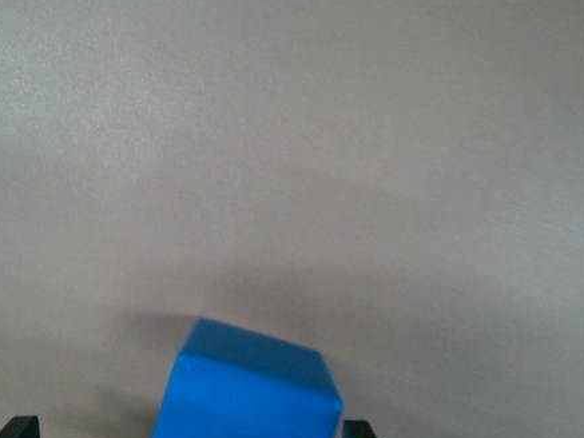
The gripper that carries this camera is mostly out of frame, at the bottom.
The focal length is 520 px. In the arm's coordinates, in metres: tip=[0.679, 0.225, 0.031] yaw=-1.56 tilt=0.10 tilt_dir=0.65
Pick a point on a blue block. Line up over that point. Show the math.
Blue block: pixel (238, 433)
Going straight down, the gripper lands at: (196, 433)
Gap right in the picture ≈ 0.014 m
Gap up in the picture ≈ 0.008 m
Picture right, in the arm's axes = (cos(yaw), sin(yaw)) = (cos(-1.56), sin(-1.56)) = (0.011, -1.000)
Picture up, in the arm's axes = (-sin(yaw), cos(yaw)) = (1.000, 0.011)
Move = gap right × picture right + gap up × picture up = 0.014 × (0.011, -1.000) + 0.008 × (1.000, 0.011) = (0.008, -0.014) m
New position = tip + move = (0.679, 0.225) + (0.008, -0.014) = (0.687, 0.211) m
Length of the move = √(0.008² + (-0.014)²) = 0.016 m
Lined up already (within 0.02 m)? 0.016 < 0.02, so yes
